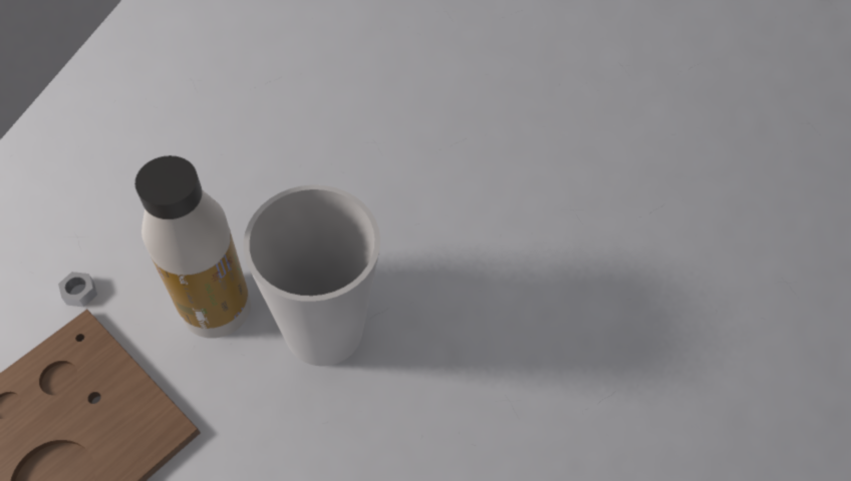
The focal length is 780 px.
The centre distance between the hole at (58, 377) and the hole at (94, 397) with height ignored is 1 inch.
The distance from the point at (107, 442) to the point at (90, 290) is 4 inches.
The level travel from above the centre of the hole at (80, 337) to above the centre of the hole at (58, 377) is 1 inch.
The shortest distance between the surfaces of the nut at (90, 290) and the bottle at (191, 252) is 2 inches.
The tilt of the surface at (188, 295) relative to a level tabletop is 90 deg.
